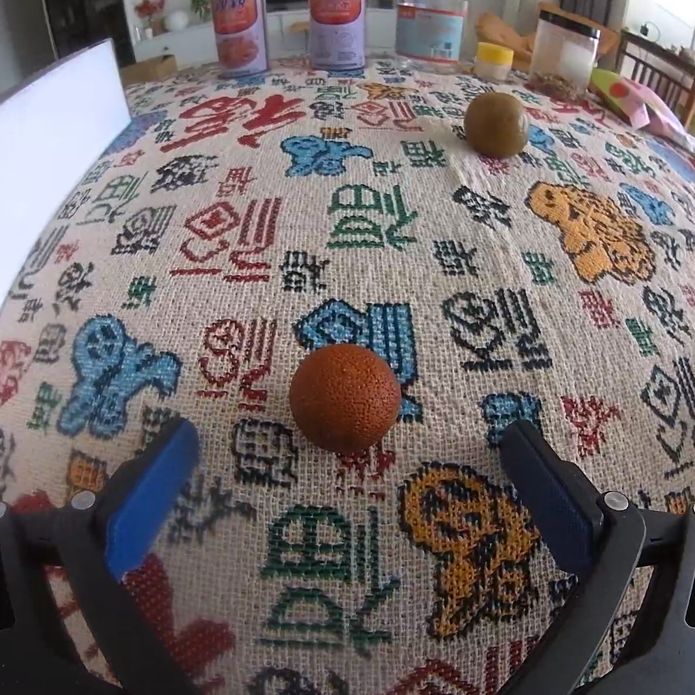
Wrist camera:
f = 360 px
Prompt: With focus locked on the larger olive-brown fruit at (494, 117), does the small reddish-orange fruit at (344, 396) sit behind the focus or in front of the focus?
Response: in front of the focus

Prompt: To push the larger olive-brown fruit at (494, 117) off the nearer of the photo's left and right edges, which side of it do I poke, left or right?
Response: left

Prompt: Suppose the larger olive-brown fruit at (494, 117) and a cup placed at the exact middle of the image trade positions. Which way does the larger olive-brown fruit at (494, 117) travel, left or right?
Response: left

